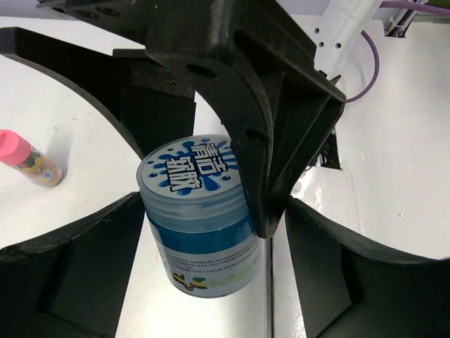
real length of the round blue-white tin? In centimetres, please. Digits only. -> 8.9
what is distance of the round blue-white tin to the camera
In centimetres, please. Digits only. -> 12.8
